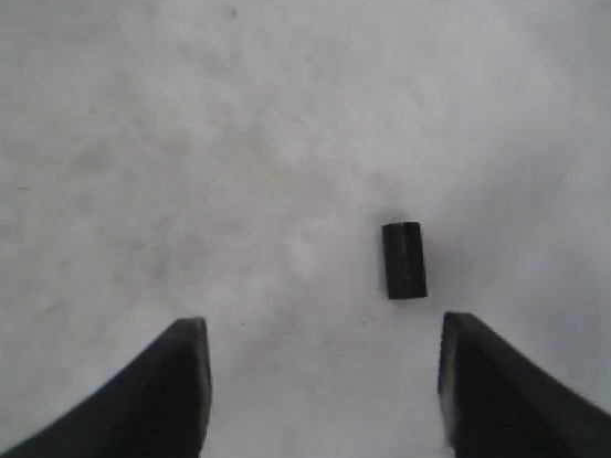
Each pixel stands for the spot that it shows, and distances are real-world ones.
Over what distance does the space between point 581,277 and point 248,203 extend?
7.30 inches

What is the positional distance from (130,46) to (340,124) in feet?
0.35

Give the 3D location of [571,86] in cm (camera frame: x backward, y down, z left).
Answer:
(-31.7, -8.4, -15.7)

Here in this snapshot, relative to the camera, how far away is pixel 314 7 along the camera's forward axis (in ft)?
0.93

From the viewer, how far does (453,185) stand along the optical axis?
0.934 ft

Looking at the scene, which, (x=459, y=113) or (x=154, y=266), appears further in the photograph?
(x=459, y=113)

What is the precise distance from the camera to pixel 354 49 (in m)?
0.28

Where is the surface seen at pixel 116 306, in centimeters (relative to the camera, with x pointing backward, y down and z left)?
(-23.1, 3.2, 7.8)

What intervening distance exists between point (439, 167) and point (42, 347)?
0.659ft

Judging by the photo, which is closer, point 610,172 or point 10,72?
point 10,72

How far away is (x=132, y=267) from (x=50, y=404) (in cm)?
6.0

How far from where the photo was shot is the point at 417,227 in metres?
0.26

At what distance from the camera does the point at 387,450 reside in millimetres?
252

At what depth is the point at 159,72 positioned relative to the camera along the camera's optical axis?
25.4cm

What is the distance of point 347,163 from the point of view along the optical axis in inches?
10.66

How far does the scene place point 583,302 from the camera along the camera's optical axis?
11.56 inches

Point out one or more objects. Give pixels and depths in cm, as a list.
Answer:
- white tabletop [186,127]: 25.2 cm
- black sleeve [402,261]: 25.5 cm
